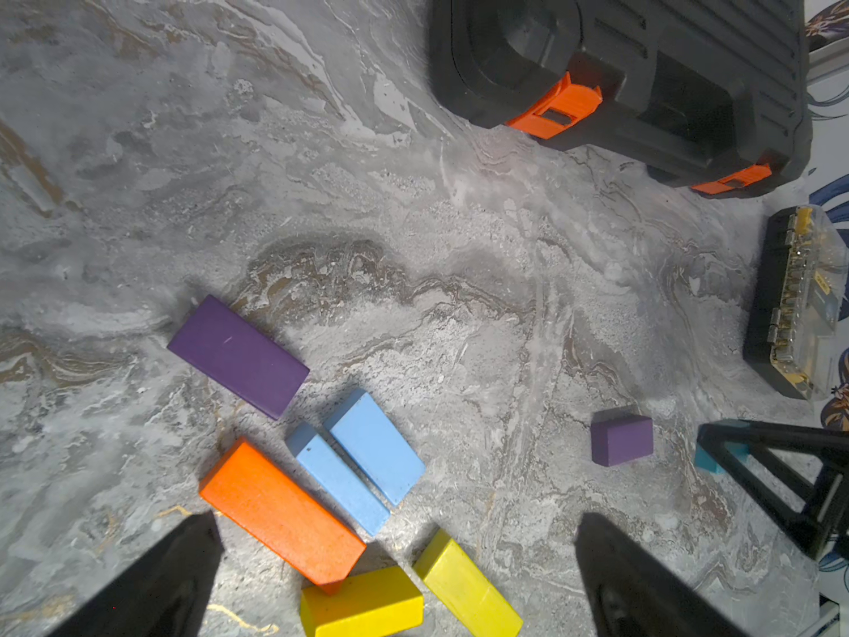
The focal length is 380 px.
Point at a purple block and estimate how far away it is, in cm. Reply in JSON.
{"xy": [218, 343], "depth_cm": 17.7}
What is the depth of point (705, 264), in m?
0.400
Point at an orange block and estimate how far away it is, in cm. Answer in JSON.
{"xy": [248, 489], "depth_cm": 18.2}
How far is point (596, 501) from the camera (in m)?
0.314
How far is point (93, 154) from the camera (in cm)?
17.0
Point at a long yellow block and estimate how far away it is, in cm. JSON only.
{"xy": [448, 572], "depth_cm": 23.3}
